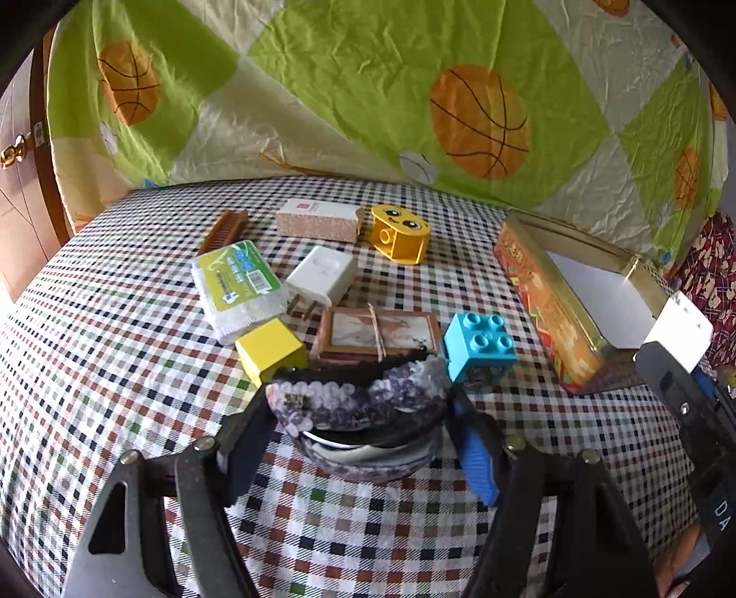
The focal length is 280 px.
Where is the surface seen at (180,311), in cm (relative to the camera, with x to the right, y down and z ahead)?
(-13.4, -0.2, 18.1)

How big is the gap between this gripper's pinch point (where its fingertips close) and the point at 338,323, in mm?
49

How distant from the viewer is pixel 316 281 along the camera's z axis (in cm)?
18.7

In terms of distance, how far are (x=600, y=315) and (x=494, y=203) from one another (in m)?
0.241

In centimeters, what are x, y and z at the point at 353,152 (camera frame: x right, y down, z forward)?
(-0.8, -22.8, 35.0)

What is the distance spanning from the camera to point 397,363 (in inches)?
4.14

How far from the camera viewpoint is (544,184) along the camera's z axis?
0.328m

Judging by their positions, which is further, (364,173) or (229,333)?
(364,173)

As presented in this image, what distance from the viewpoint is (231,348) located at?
16.5 cm

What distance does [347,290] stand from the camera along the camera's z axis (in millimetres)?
213

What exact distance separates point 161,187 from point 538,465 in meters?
0.558

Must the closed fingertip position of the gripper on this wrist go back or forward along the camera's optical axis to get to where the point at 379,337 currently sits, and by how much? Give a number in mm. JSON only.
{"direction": "forward", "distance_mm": 31}

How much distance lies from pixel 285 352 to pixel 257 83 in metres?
0.364

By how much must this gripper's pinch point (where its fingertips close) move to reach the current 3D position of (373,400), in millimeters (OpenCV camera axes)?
(5, -5, -36)

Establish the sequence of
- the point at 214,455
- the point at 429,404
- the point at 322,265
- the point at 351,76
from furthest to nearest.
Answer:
1. the point at 351,76
2. the point at 322,265
3. the point at 429,404
4. the point at 214,455

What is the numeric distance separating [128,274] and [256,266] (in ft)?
0.506

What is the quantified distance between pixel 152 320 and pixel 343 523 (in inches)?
7.39

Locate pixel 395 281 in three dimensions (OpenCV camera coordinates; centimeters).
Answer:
(3.0, -2.7, 22.9)

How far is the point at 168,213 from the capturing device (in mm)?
289

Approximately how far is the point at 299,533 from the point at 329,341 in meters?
0.104

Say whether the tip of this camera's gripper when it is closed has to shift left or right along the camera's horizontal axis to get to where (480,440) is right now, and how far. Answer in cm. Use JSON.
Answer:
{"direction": "right", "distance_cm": 3.9}

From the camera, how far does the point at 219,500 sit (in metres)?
0.056

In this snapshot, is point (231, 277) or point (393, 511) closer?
point (393, 511)

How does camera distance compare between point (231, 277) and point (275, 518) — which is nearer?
point (275, 518)

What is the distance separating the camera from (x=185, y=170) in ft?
1.043

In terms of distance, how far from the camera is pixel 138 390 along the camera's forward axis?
131 millimetres

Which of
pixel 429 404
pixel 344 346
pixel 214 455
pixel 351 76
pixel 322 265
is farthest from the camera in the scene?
pixel 351 76
